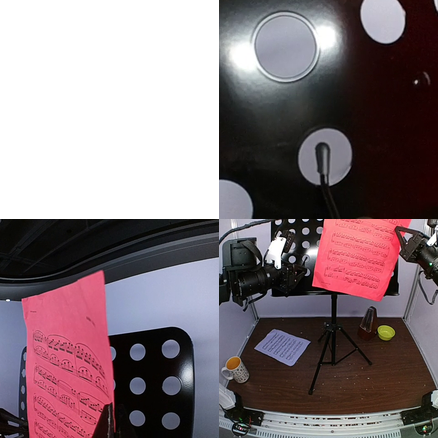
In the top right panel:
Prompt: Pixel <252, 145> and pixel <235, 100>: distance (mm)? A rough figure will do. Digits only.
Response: 16

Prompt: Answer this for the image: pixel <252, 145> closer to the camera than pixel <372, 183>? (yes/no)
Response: yes

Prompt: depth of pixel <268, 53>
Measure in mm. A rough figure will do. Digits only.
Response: 91

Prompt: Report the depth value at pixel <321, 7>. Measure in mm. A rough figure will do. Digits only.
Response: 97

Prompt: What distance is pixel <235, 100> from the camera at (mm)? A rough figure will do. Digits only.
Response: 88

